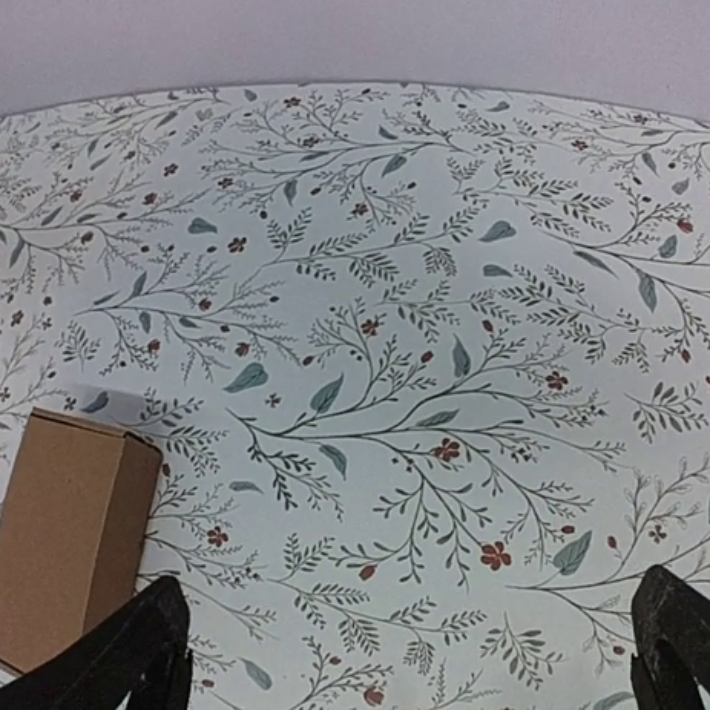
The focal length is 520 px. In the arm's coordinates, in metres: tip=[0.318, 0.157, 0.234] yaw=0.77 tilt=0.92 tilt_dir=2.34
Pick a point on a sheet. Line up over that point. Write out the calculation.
Sheet: at (457, 350)
Where the gripper would land: (410, 599)
Gap right in the image ≈ 0.036 m
Gap up in the image ≈ 0.167 m
Image right, in the arm's axes = (cos(yaw), sin(yaw)) = (cos(0.77), sin(0.77)) = (0.718, 0.696)
Image up, in the arm's axes = (-sin(yaw), cos(yaw)) = (-0.696, 0.718)
Move = gap right × image right + gap up × image up = 0.036 × (0.718, 0.696) + 0.167 × (-0.696, 0.718) = (-0.090, 0.145) m
Target = tip + move = (0.318, 0.157) + (-0.090, 0.145) = (0.228, 0.302) m
Distance to move = √((-0.090)² + 0.145²) = 0.171 m
Lined up to begin with (within 0.02 m)? 0.171 ≥ 0.02, so no
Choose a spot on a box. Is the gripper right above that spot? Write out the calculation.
Box: at (83, 480)
Where the gripper would land: (410, 599)
Gap right in the image ≈ -0.206 m
Gap up in the image ≈ 0.058 m
Image right, in the arm's axes = (cos(yaw), sin(yaw)) = (cos(0.77), sin(0.77)) = (0.718, 0.696)
Image up, in the arm's axes = (-sin(yaw), cos(yaw)) = (-0.696, 0.718)
Move = gap right × image right + gap up × image up = -0.206 × (0.718, 0.696) + 0.058 × (-0.696, 0.718) = (-0.188, -0.102) m
Target = tip + move = (0.318, 0.157) + (-0.188, -0.102) = (0.130, 0.055) m
Distance to move = √((-0.188)² + (-0.102)²) = 0.214 m
Lined up (within 0.02 m)? 0.214 ≥ 0.02, so no
